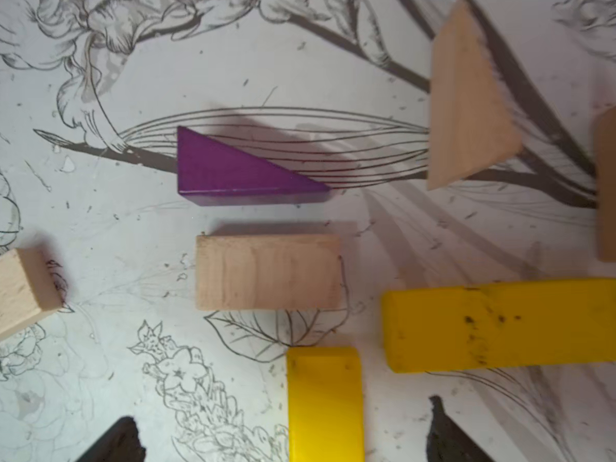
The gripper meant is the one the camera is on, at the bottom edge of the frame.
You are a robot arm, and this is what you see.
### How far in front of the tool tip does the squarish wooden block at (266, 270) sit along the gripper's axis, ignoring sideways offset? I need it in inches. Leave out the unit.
2.4

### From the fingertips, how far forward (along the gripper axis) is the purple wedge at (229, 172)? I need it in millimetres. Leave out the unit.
65

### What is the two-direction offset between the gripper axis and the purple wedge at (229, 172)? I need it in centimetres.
left 2.1, up 5.0

